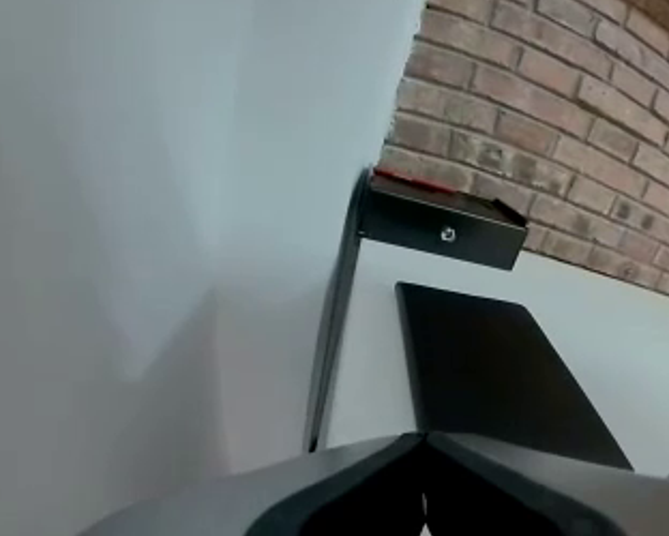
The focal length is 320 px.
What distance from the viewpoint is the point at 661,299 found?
19.87 inches

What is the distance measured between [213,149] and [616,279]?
0.790 meters

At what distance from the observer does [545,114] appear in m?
0.448

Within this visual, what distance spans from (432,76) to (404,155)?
13.8 cm

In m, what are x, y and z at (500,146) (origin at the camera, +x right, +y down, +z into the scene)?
(0.275, -0.213, 0.486)

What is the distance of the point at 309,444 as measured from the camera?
0.582 meters

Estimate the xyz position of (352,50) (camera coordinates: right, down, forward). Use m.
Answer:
(0.009, -0.222, 0.300)

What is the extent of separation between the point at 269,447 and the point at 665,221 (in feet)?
3.172

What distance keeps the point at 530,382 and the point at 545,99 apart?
48.9 centimetres

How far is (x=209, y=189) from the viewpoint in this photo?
358 millimetres

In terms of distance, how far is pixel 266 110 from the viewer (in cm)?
33.9

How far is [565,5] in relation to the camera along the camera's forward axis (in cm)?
36.3

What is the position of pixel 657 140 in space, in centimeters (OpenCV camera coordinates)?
(61.3, -26.5, 41.3)

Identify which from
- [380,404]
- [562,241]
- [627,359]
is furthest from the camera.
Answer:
[562,241]

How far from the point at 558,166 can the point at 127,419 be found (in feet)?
2.327

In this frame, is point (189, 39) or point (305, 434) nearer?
point (189, 39)

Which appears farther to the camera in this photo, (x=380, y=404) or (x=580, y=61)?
(x=580, y=61)

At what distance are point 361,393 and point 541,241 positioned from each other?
527mm

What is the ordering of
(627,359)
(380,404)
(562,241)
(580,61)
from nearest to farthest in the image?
1. (380,404)
2. (627,359)
3. (580,61)
4. (562,241)

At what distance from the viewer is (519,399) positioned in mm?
195

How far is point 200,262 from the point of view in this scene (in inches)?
15.16

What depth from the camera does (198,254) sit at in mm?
373

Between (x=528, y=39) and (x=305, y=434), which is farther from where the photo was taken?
(x=305, y=434)
